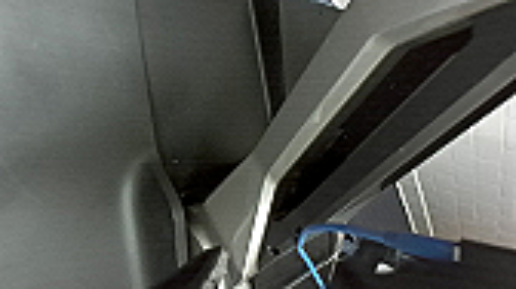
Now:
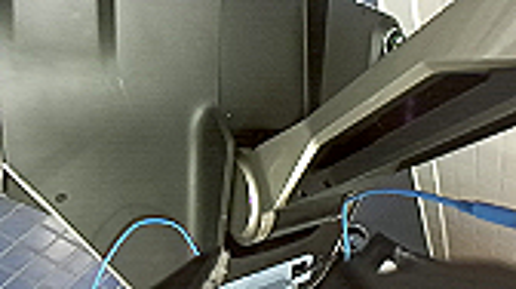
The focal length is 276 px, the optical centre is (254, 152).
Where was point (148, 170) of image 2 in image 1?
[69, 264]
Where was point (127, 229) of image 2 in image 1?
out of view
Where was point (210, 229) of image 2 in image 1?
out of view
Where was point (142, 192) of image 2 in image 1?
out of view
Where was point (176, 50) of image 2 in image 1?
[84, 97]
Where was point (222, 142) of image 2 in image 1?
[166, 209]
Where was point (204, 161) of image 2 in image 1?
[148, 233]
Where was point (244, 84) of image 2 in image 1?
[190, 119]
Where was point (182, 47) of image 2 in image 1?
[93, 91]
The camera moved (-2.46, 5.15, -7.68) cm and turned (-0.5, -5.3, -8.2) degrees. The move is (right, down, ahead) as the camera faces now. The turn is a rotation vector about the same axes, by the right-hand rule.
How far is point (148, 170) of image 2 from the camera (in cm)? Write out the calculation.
Match in image 1: (69, 264)
Lens distortion: small
With the camera's turn undone = (69, 264) rotated by (0.5, 5.3, 8.2) degrees = (92, 231)
Disparity in y = 231 - 170 = 61 px
Pixels from centre = 231 - 152 = 79 px
Depth = (focal length · move down - pixels from centre · move ahead) / disparity = (276 · 5.15 - 79 · (-7.68)) / 61 = (1421.4 - (-606.72)) / 61 = 2028.12 / 61 = 33.2 cm
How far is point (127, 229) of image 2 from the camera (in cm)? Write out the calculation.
Match in image 1: out of view, so can't triangulate
Depth by eye ≈ 32.6 cm
